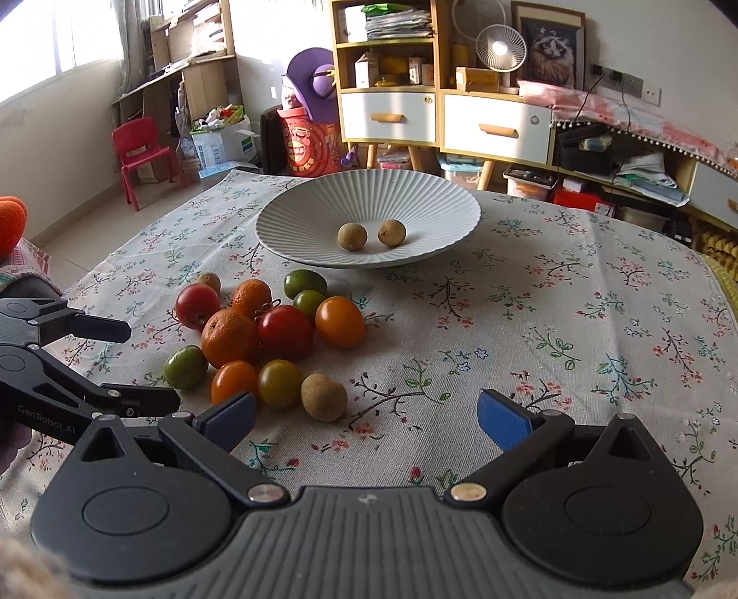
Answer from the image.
### Estimate depth: the longan located at (324, 397).
Roughly 17.5 cm

### Pixel (167, 315) and pixel (243, 165): which of them is farther from the lens?
Pixel (243, 165)

### Compared with pixel (627, 476), is pixel (207, 152) closer to the camera? Write 1 for yes and 0 for no.
0

### In this picture, how far from the camera is pixel (230, 161)?
Roughly 144.5 cm

### The longan located at (324, 397) is how far from pixel (437, 281)?
Roughly 14.0 cm

